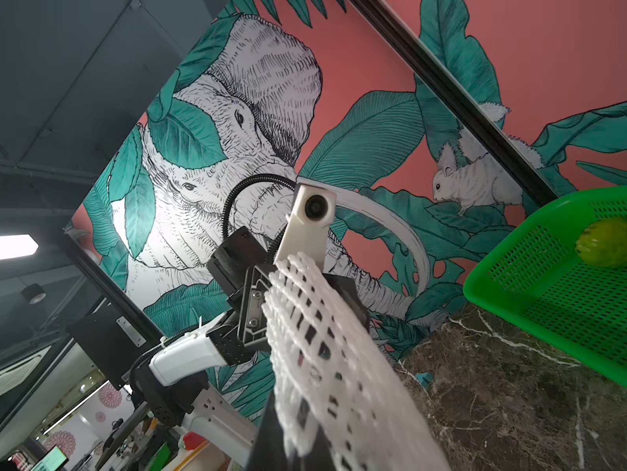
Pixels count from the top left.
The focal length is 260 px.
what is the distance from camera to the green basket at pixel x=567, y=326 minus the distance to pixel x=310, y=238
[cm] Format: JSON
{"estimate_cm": 20.8}
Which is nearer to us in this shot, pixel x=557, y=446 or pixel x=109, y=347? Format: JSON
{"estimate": "pixel x=557, y=446"}
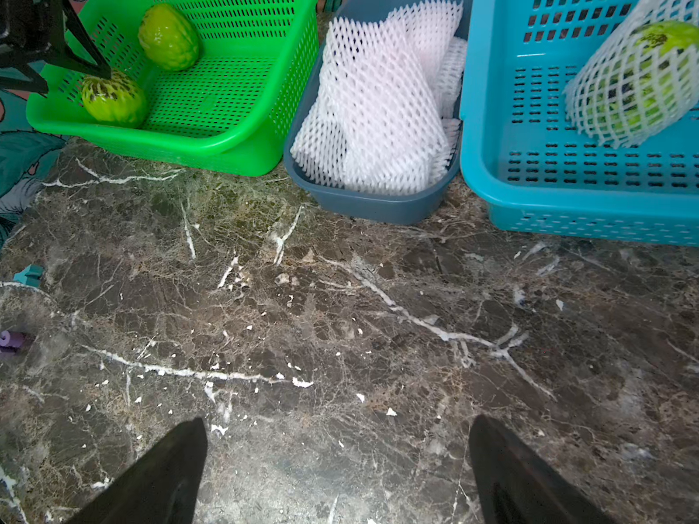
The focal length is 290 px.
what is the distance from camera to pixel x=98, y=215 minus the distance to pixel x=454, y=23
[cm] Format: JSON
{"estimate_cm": 10.3}
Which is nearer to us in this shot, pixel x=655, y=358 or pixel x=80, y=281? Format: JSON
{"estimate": "pixel x=655, y=358"}
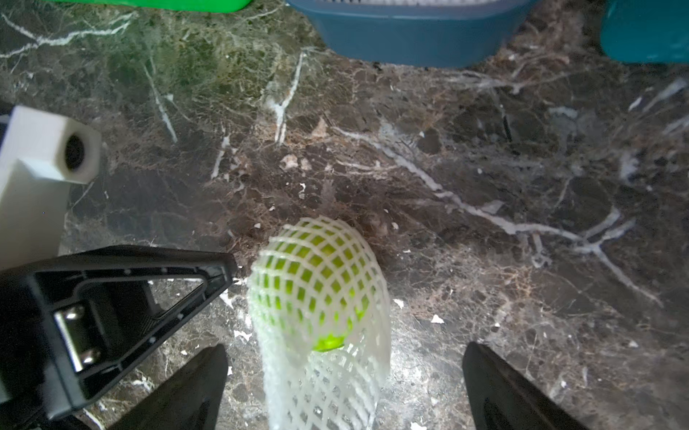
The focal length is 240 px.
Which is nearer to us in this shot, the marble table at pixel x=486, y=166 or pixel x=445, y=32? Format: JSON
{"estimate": "pixel x=445, y=32"}
